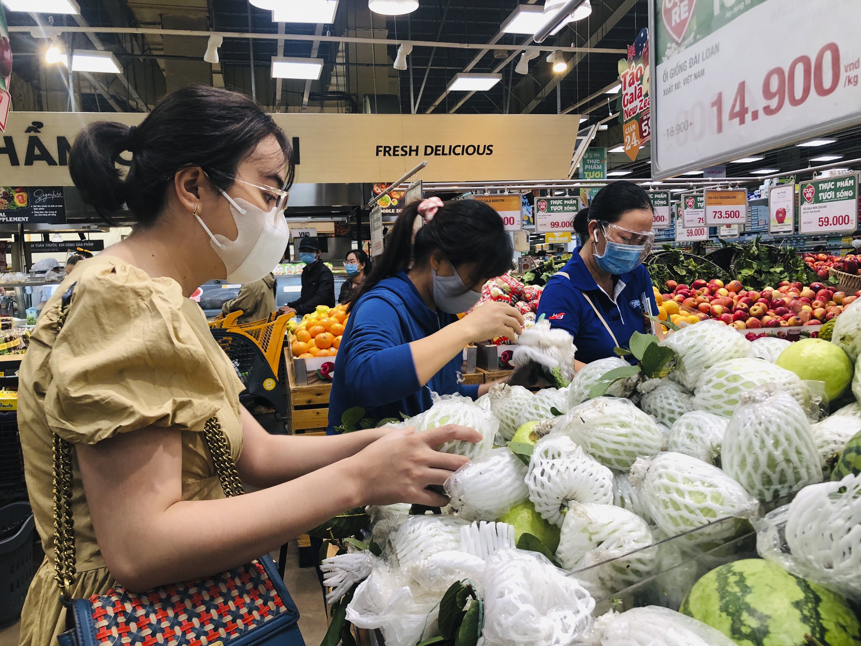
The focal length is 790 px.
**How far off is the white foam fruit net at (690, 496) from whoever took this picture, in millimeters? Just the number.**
806

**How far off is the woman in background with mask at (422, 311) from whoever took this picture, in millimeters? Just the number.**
1713

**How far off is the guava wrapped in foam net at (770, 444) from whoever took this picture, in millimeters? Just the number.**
804

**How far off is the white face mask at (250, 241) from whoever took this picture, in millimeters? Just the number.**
1136

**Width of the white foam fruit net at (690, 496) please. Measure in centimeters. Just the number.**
8.1

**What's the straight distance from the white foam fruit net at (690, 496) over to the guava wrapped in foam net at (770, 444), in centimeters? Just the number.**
9.6

